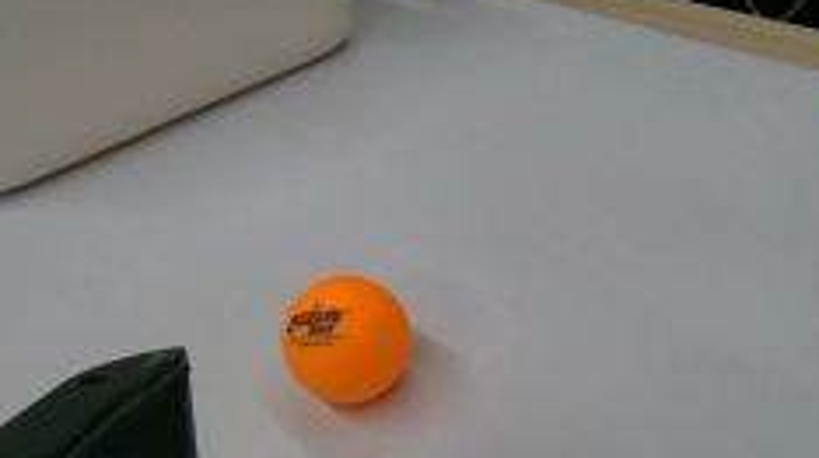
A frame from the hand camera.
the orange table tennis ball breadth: 3.8cm.
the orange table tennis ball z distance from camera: 22.0cm.
